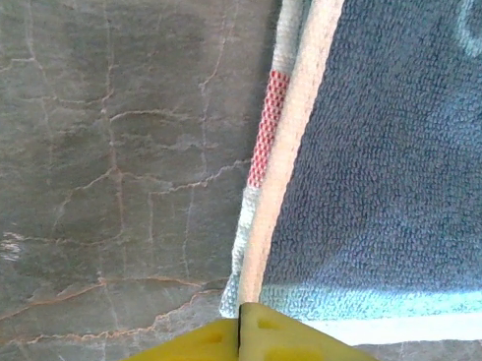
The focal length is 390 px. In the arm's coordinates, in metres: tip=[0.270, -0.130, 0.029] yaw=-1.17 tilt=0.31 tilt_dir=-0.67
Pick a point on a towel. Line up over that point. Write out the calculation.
Towel: pixel (399, 226)
Spot straight below the gripper: (221, 285)
Offset right in the image ≈ 0.051 m
Offset up in the image ≈ 0.015 m
Image right, in the arm's axes = (cos(yaw), sin(yaw)) = (cos(-1.17), sin(-1.17)) = (0.390, -0.921)
Image up, in the arm's axes = (-sin(yaw), cos(yaw)) = (0.921, 0.390)
Move = offset right · image right + offset up · image up = 0.051 · (0.390, -0.921) + 0.015 · (0.921, 0.390) = (0.034, -0.041) m
New position = tip + move = (0.270, -0.130) + (0.034, -0.041) = (0.304, -0.171) m
Distance to move = √(0.034² + (-0.041)²) = 0.053 m
Lined up to begin with (within 0.02 m)? 0.053 ≥ 0.02, so no
